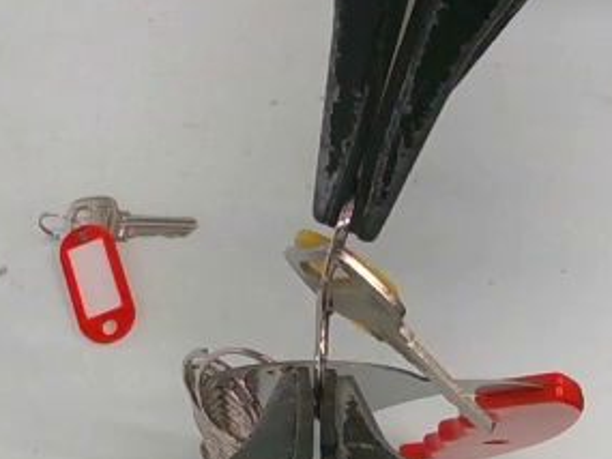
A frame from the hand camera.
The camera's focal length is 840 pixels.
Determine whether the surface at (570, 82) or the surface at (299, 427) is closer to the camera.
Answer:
surface at (299, 427)
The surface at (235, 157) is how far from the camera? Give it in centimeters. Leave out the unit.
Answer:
34.0
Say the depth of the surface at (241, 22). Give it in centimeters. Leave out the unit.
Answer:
36.8
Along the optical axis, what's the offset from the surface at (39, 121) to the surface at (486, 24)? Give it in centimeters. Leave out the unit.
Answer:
-24.9
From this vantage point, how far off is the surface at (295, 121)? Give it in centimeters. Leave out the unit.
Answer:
34.4
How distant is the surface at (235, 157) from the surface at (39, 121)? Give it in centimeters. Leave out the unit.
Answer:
8.8
